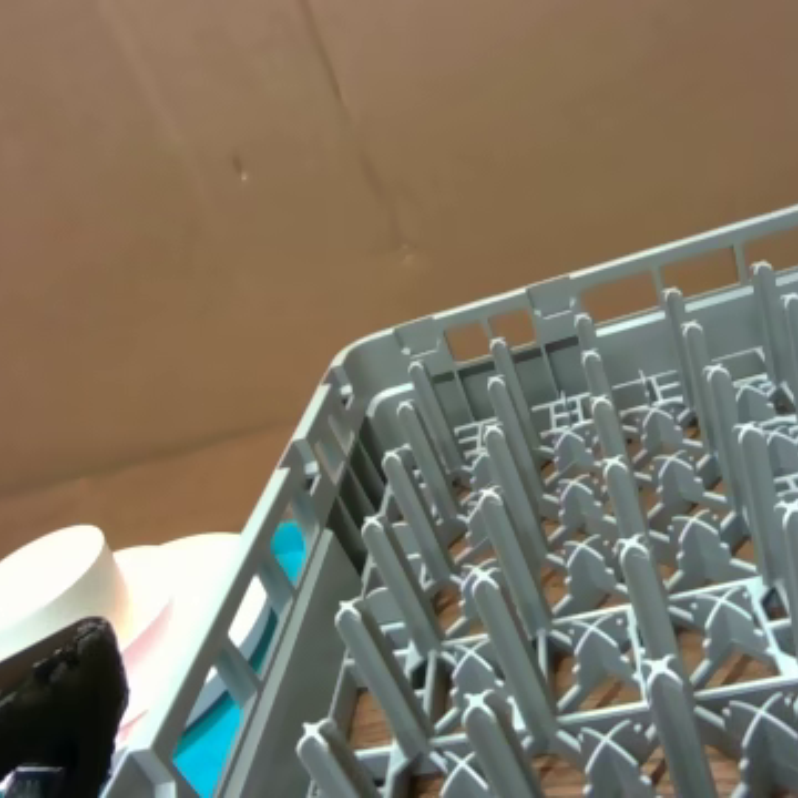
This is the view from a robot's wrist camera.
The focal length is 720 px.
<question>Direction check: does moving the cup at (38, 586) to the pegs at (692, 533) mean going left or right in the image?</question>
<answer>right</answer>
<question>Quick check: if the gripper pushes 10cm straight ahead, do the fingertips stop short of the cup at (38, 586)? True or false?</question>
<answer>true</answer>
